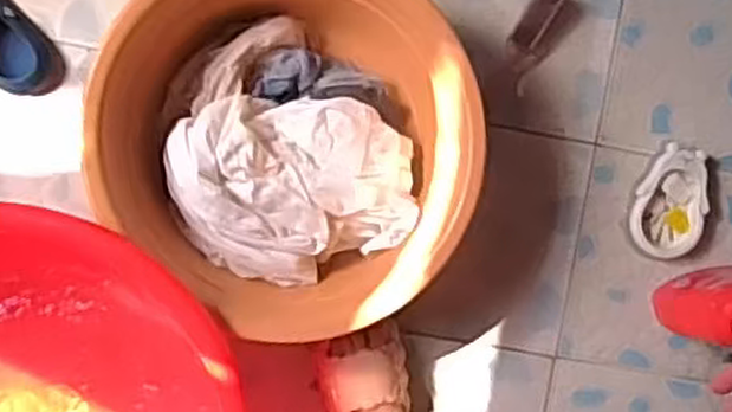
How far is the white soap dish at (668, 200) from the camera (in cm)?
129.2
